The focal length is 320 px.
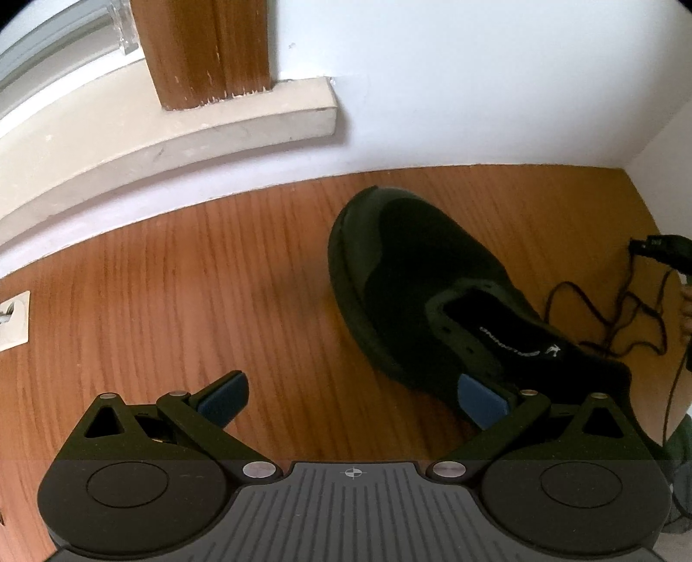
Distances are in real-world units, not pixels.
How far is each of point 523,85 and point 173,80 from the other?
10.86 inches

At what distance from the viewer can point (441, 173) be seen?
30.8cm

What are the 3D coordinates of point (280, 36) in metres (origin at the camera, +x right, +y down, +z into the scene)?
(-0.044, -0.150, 0.140)

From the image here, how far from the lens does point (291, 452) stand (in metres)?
0.204

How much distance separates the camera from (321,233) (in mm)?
263

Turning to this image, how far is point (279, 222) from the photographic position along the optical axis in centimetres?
26.2

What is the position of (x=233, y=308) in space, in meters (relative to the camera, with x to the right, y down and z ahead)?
(-0.093, 0.011, 0.233)

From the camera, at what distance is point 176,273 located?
23.5 cm

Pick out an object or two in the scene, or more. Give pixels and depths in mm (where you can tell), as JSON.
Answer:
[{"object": "black shoe", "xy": [415, 268]}, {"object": "cream ledge", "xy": [216, 126], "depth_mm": 153}, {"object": "white wall socket", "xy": [13, 320]}, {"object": "wooden post", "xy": [203, 48], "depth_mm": 121}]

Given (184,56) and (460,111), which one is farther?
(460,111)

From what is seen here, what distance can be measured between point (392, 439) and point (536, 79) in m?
0.328

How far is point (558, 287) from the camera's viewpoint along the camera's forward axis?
0.282 meters

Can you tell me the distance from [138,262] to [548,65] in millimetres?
399

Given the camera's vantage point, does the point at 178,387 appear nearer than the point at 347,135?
Yes

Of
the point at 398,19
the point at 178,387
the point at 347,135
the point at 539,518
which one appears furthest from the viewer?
the point at 347,135

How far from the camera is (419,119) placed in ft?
0.792

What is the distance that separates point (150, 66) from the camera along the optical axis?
0.392 ft

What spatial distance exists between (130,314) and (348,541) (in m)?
0.257
